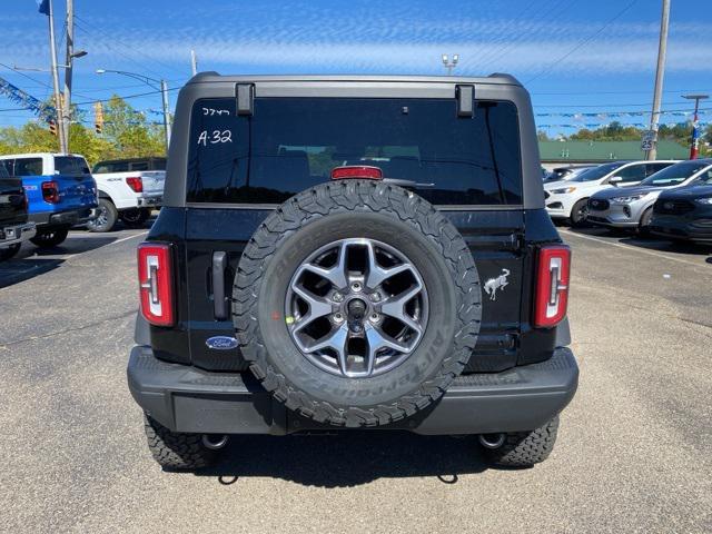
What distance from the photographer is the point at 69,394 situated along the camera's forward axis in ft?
13.6

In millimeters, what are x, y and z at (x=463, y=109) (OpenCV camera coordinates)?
(493, -723, 2609)

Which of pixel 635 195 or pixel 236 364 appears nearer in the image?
pixel 236 364

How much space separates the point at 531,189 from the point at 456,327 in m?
0.82

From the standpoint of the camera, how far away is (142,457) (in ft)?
10.6

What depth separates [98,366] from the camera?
15.5 feet

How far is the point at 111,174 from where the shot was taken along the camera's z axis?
14.9m

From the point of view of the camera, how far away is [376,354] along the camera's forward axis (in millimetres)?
2314

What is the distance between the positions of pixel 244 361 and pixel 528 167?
5.17 feet

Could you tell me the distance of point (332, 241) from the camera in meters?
2.23

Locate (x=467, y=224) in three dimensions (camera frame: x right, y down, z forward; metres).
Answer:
(0.50, -0.19, 2.53)

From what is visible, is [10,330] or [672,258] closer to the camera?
[10,330]

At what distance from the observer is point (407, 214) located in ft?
7.25

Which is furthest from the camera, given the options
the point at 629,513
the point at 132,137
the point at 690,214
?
the point at 132,137

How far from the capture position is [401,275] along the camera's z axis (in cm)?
236

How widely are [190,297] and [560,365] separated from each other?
1718mm

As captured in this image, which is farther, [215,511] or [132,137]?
[132,137]

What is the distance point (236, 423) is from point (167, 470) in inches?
35.7

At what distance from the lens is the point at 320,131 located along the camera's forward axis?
2688mm

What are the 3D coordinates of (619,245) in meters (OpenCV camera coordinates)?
(5.51, -0.45, 11.90)

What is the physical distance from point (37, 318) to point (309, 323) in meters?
5.22

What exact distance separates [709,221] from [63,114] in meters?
23.6

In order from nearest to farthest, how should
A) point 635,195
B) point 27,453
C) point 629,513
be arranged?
1. point 629,513
2. point 27,453
3. point 635,195
